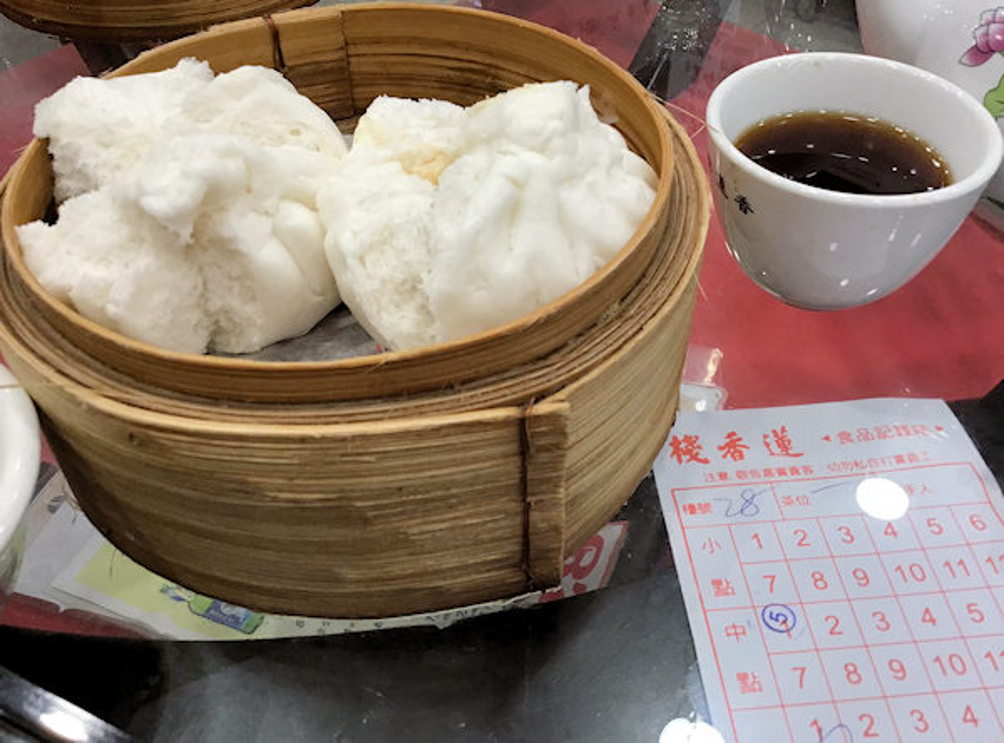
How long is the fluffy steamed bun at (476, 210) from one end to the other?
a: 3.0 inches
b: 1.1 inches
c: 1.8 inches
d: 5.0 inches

a

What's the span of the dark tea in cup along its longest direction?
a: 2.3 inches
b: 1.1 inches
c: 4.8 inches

a

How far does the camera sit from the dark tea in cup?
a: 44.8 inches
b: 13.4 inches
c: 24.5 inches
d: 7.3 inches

b

